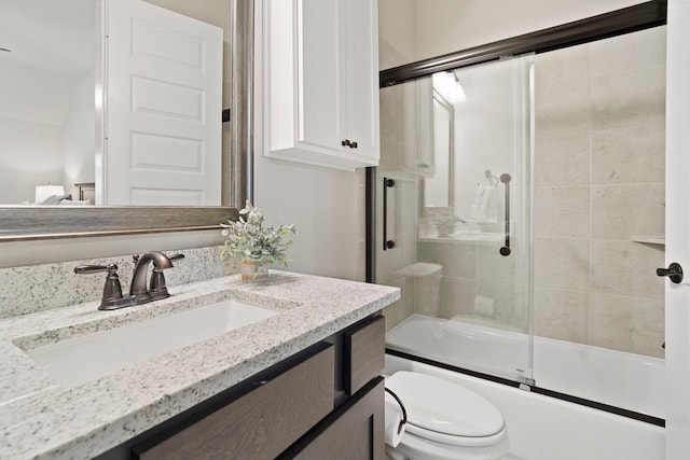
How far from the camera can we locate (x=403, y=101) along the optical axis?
6.97ft

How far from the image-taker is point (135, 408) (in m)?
0.38

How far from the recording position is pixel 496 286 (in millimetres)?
1983

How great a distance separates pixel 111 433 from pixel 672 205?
1.55 metres

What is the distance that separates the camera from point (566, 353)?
2.03m

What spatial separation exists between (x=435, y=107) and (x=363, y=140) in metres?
0.79

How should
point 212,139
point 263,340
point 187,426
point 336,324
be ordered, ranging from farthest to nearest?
point 212,139, point 336,324, point 263,340, point 187,426

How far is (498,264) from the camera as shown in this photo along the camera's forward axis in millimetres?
1961

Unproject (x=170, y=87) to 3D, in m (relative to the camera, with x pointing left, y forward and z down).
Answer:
(0.52, 1.02, -0.43)

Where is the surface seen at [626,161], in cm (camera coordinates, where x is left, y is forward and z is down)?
(-160, 193, -39)

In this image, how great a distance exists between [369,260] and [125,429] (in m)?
1.78

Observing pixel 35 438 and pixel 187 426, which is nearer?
pixel 35 438

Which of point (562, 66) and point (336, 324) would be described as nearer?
point (336, 324)

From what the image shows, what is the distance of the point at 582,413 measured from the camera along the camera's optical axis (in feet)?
4.53

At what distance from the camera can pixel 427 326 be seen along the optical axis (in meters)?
2.19

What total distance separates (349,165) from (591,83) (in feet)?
5.15

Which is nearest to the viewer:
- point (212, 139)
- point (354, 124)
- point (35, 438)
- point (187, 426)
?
point (35, 438)

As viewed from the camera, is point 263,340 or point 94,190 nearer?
point 263,340

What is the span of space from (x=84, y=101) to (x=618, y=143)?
248cm

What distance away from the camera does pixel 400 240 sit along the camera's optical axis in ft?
7.29

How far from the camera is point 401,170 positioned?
219 centimetres

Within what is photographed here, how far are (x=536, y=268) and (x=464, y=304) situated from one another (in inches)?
21.0

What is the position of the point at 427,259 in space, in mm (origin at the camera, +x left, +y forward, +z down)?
(-552, 2275, 195)
